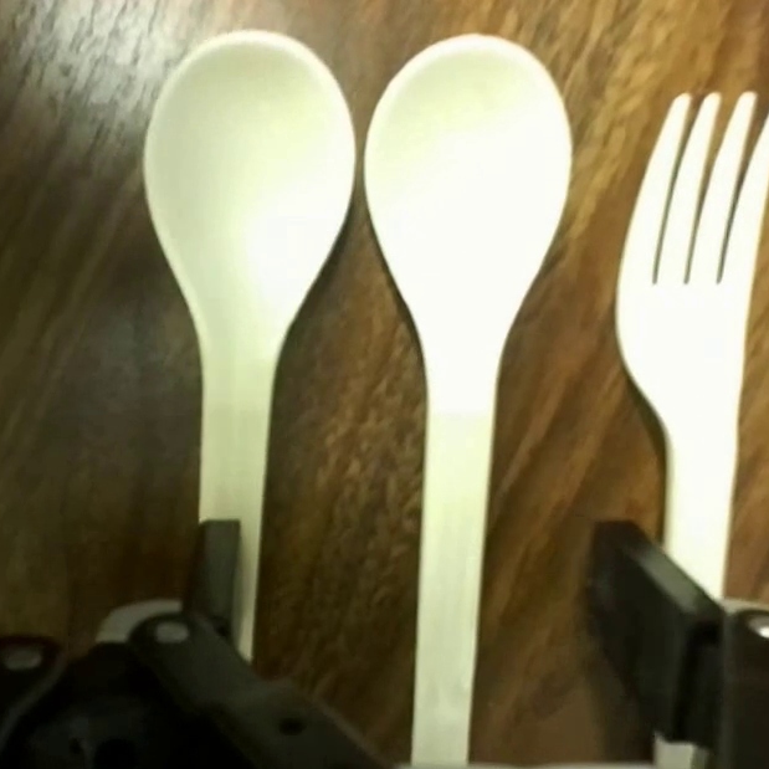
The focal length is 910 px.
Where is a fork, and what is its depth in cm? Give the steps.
Position in the image: (686, 277)
Endpoints: (618, 327), (744, 344)
Size in the image = √((744 − 618)² + (344 − 327)²) = 127 px
Real size ≈ 2.4 cm
Distance = focal length × real size ÷ size in the image = 910 × 2.4 ÷ 127 = 17.2 cm
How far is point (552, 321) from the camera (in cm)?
17.6
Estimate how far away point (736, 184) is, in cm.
17.1
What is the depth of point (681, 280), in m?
0.172
